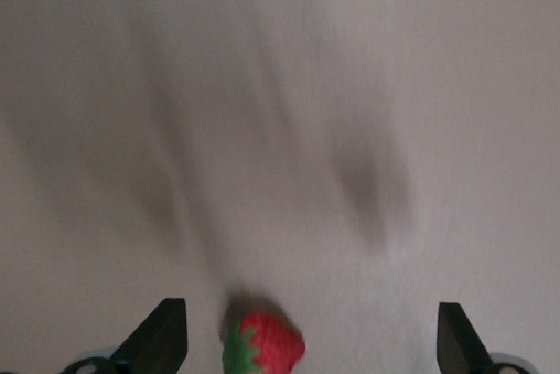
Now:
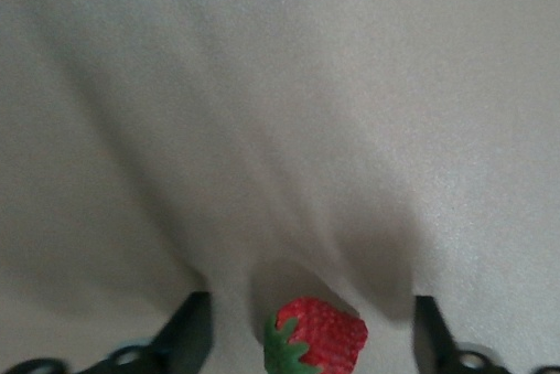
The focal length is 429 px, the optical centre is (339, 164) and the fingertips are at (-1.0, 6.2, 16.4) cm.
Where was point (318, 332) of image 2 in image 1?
[269, 342]
